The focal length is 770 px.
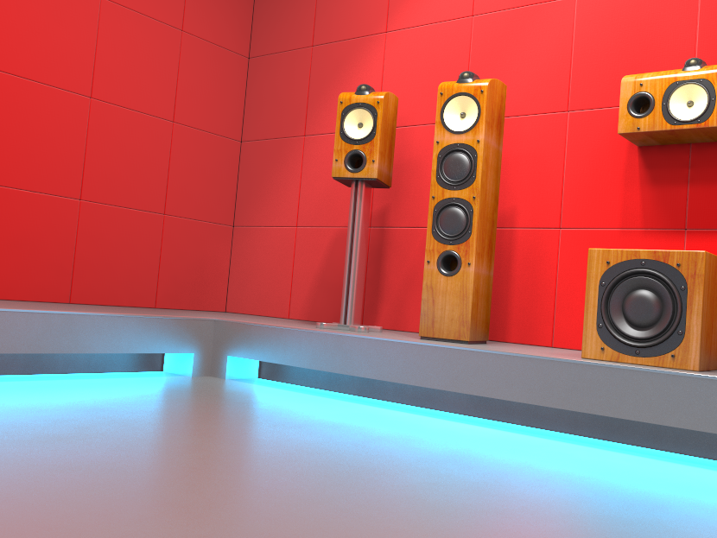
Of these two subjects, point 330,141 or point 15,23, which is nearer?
point 15,23

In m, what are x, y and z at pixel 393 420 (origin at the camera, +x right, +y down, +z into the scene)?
(0.11, 0.49, 2.48)

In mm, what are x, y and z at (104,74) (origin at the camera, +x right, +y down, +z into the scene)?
(-1247, -956, 3746)

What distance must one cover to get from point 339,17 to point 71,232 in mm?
1785

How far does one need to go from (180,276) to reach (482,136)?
6.56ft

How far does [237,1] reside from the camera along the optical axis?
4.41 metres

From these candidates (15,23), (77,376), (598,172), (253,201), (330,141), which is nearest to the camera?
(77,376)

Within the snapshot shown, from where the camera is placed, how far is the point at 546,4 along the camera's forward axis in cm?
335

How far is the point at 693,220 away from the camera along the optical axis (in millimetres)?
2903

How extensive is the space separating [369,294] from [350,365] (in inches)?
39.2

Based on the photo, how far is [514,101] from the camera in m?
3.41

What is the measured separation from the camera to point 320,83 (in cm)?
413

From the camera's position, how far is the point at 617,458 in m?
2.13

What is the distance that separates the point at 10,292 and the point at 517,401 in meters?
2.30

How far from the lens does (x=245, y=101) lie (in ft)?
14.7

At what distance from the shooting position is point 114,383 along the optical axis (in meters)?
2.81

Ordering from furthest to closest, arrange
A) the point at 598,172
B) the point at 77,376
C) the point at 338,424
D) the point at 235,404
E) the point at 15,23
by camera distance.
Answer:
the point at 15,23, the point at 598,172, the point at 77,376, the point at 235,404, the point at 338,424

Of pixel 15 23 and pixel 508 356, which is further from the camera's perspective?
pixel 15 23

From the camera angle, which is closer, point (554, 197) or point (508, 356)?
point (508, 356)

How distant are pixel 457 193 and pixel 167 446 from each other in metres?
1.56

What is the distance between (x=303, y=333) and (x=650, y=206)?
1444mm

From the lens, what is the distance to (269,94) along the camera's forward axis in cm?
436

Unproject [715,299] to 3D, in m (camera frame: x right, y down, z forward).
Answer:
(1.11, 0.09, 2.40)
